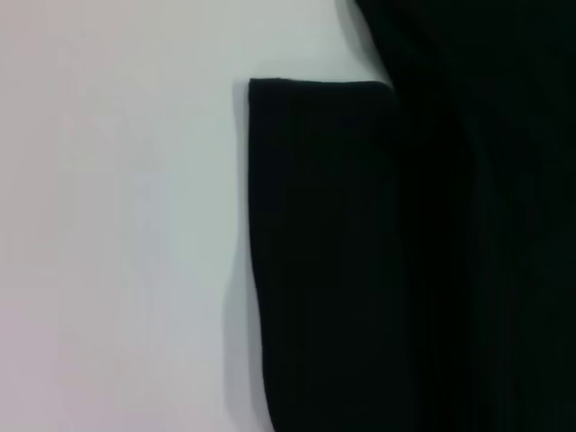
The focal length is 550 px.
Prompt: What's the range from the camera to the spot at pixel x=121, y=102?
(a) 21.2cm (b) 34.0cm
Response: (a)

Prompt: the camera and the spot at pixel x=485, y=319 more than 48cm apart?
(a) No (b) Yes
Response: (a)

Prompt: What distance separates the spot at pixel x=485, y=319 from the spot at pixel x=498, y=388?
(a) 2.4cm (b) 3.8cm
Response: (a)

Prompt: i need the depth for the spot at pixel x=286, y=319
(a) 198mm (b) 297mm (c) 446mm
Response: (a)

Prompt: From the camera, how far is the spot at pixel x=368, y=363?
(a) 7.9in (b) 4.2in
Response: (a)

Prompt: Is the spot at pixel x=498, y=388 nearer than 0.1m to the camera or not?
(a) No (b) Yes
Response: (a)

